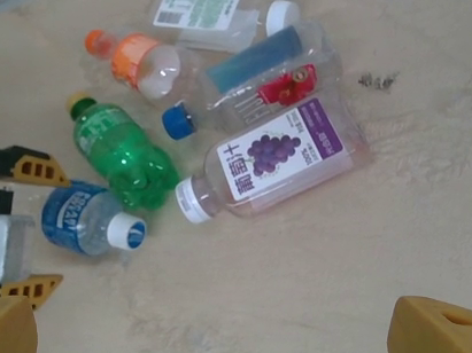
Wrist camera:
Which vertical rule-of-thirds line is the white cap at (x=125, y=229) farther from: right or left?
Right.
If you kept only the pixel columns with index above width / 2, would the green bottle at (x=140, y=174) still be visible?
No.
